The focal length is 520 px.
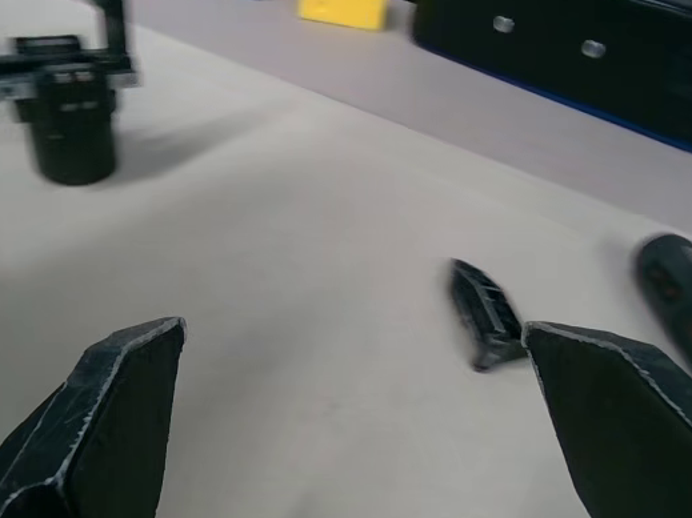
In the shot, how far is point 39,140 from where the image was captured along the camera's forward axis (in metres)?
0.261

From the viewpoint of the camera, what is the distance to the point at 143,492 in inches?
2.96

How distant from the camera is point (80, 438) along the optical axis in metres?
0.058

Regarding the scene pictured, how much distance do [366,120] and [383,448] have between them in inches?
10.63

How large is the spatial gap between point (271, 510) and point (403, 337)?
9.5 cm

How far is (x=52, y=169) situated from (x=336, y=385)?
0.638ft

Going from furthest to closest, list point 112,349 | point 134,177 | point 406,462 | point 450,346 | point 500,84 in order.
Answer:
point 500,84
point 134,177
point 450,346
point 406,462
point 112,349

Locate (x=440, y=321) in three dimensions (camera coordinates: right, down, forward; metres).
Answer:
(0.043, 0.029, 0.240)

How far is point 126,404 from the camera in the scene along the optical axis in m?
0.069

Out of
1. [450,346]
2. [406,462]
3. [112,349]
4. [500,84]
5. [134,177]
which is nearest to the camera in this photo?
[112,349]

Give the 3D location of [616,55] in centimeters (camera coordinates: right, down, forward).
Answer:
(23.2, -17.5, 46.1)

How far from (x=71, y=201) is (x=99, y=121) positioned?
45 mm

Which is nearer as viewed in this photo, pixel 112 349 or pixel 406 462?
pixel 112 349

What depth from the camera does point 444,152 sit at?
373 mm

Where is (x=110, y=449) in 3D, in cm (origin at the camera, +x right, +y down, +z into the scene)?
(-3.0, 2.5, 6.4)

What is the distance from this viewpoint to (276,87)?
0.419 meters

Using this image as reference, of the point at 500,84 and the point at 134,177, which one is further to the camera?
the point at 500,84

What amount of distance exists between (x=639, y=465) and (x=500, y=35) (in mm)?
515

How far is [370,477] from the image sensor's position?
176mm

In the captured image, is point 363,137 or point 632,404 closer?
point 632,404

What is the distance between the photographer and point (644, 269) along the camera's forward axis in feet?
0.919

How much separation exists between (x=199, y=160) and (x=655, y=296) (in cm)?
26.4

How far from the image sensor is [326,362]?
212mm
